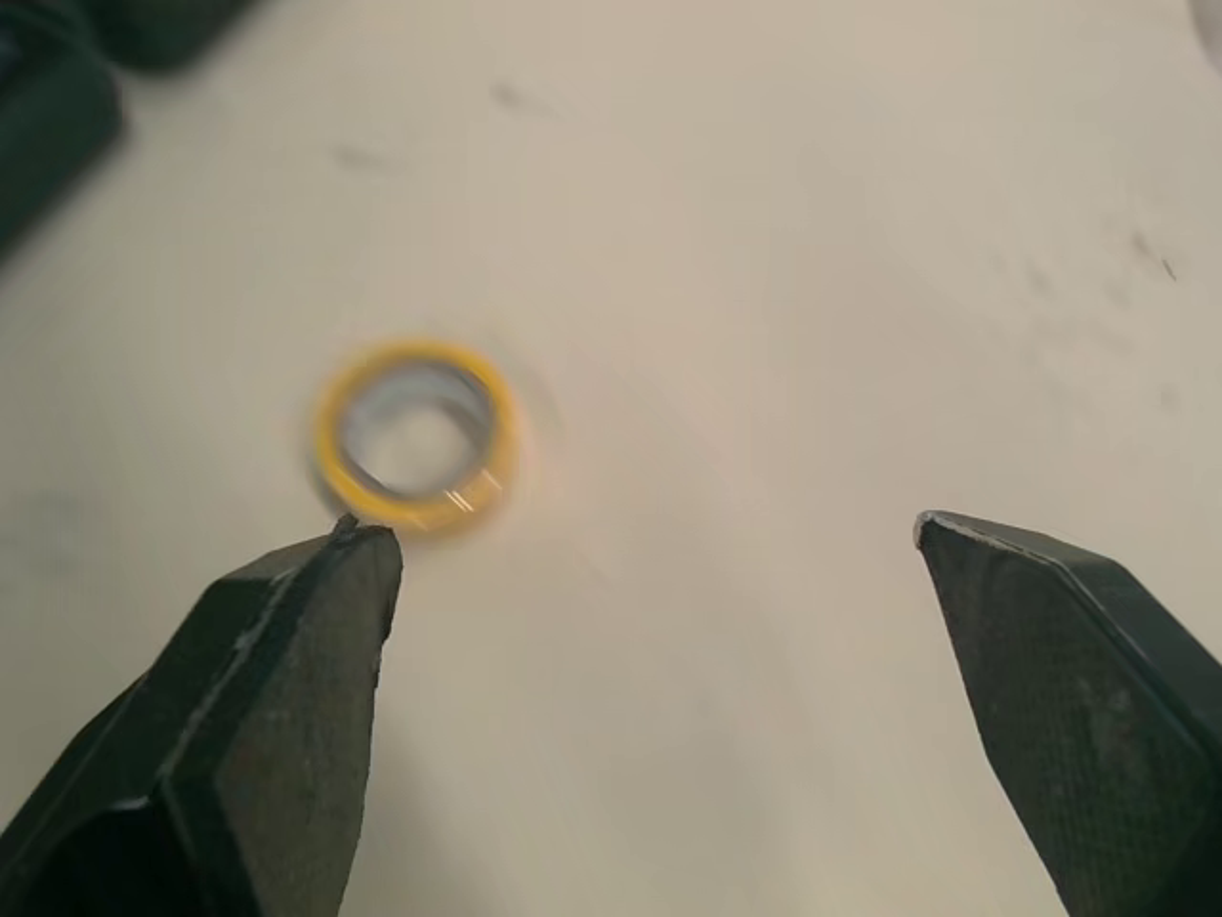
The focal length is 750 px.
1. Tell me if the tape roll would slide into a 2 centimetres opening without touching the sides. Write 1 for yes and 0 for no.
0
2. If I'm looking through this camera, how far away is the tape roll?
about 18.7 centimetres
